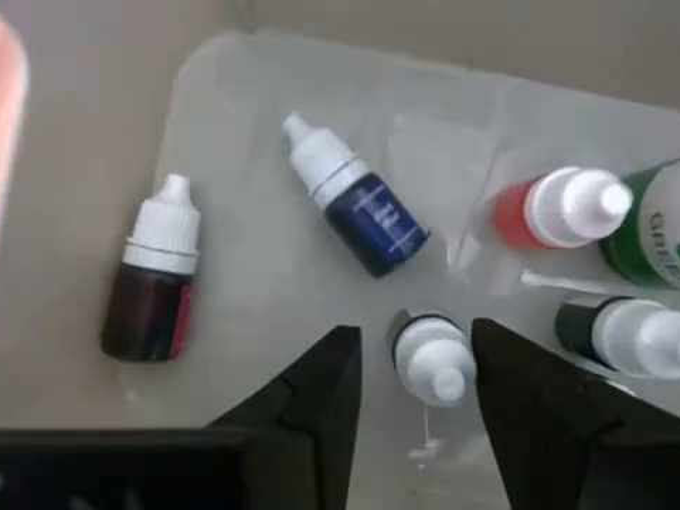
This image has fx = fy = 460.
Question: Please determine how far apart the point at (468, 234) and the point at (403, 143) are.
a) 3.3 cm b) 2.2 cm
Answer: a

Question: Please determine how far apart the point at (380, 254) and the point at (471, 469) are.
a) 7.0 cm b) 26.1 cm c) 50.6 cm d) 13.5 cm
Answer: a

Question: Please determine how far apart the point at (162, 411) and the point at (111, 458) are.
a) 10.6 cm b) 22.0 cm
Answer: a

Question: I want the one farther from the camera, the point at (111, 458) or the point at (403, 143).
a) the point at (403, 143) b) the point at (111, 458)
Answer: a

